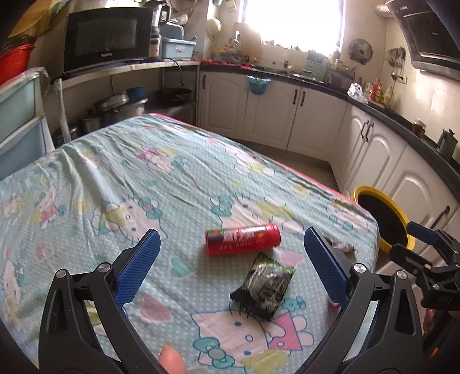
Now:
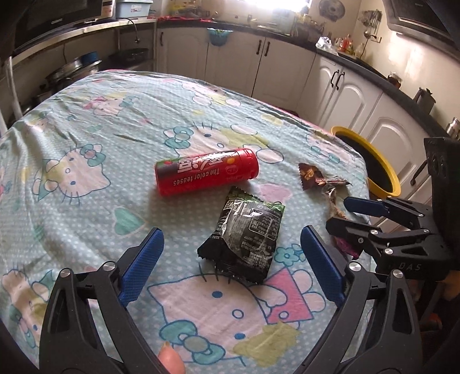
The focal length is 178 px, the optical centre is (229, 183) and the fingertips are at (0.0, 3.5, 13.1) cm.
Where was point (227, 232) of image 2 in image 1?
[251, 285]
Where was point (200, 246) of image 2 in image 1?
[232, 292]
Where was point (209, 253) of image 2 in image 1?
[237, 297]
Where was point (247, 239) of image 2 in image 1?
[264, 291]
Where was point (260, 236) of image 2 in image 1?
[273, 290]
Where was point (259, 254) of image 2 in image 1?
[270, 302]
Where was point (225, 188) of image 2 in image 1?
[255, 253]
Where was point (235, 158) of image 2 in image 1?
[264, 233]
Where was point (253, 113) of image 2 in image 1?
[284, 184]
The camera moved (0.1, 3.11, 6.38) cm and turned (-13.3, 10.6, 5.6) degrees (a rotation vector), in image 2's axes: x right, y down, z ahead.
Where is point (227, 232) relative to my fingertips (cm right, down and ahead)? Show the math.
Same point in image 1: (251, 285)
Lens distortion: too large to triangulate
Estimated depth: about 12.0 cm
Right of the camera = (x - centre x) * depth / focal length = (227 - 229) * 12.0 / 178 = -0.1 cm
Down from the camera = (y - centre y) * depth / focal length = (232 - 183) * 12.0 / 178 = 3.3 cm
Offset = (right, down, depth) - fingertips = (-0.1, 3.3, 12.0) - (0.0, 3.5, 13.1) = (-0.1, -0.2, -1.1) cm
Between the fingers? yes
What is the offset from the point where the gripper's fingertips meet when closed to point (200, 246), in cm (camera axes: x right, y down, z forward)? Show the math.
Same point in image 1: (232, 292)
Lens distortion: too large to triangulate
Estimated depth: about 11.9 cm
Right of the camera: about -2.0 cm
Down from the camera: about 4.5 cm
Offset = (right, down, depth) - fingertips = (-2.0, 4.5, 11.9) - (0.0, 3.5, 13.1) = (-2.0, 1.0, -1.2) cm
Between the fingers? maybe
